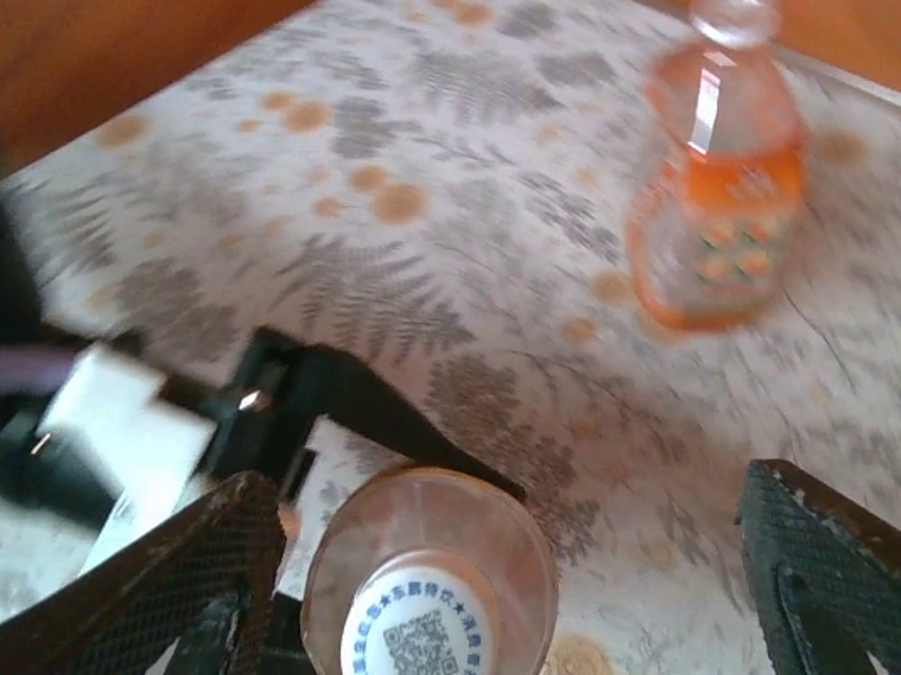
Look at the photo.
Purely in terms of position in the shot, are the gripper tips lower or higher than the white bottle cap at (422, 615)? The gripper tips are higher in the shot.
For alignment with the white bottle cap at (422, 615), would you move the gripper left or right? Left, that's it.
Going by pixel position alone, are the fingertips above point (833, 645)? Yes.
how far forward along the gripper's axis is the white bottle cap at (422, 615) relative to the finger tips About 1.1 centimeters along the axis.
